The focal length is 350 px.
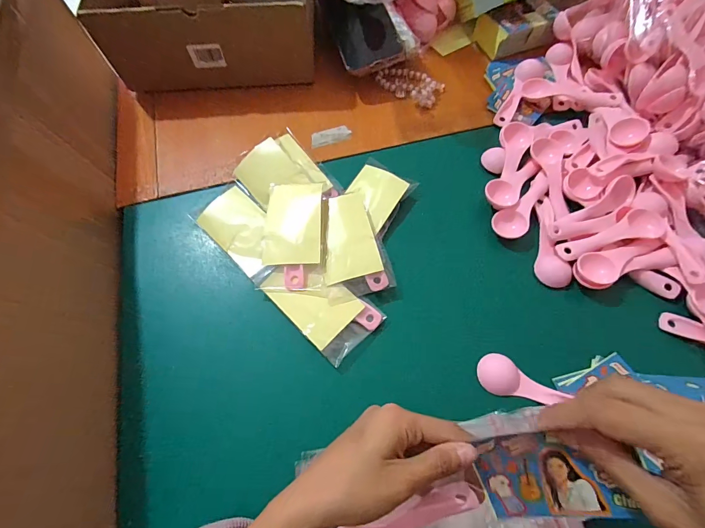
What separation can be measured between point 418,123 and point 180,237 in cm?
31.8

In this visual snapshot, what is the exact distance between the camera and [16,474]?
9.05 inches

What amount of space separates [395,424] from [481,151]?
34.1 centimetres

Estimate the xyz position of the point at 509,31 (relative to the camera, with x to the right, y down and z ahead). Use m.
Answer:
(0.206, -0.306, 0.466)

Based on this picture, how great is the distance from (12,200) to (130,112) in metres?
0.24

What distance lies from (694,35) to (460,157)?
276 millimetres

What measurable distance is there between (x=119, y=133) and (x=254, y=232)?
258mm

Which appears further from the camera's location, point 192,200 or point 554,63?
point 554,63

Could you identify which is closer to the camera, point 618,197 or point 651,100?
point 618,197

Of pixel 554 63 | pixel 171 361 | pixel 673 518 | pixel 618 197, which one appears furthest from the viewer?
pixel 554 63

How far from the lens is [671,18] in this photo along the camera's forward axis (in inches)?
15.54

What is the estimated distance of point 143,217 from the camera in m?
0.41

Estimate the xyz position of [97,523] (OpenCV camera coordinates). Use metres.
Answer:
(-0.192, 0.196, 0.266)

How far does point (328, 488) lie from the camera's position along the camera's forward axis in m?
0.21

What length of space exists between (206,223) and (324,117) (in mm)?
209

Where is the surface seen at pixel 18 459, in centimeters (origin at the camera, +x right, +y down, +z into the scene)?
(-22.1, 12.9, 23.4)

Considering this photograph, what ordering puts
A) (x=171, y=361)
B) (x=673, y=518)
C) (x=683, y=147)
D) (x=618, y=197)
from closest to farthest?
(x=673, y=518) → (x=171, y=361) → (x=618, y=197) → (x=683, y=147)

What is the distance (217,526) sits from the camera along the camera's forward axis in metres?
0.25

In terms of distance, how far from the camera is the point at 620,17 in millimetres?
423

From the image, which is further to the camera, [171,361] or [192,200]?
[192,200]

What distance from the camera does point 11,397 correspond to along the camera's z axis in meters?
0.24

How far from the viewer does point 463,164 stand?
1.389 feet

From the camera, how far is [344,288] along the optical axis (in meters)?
0.35
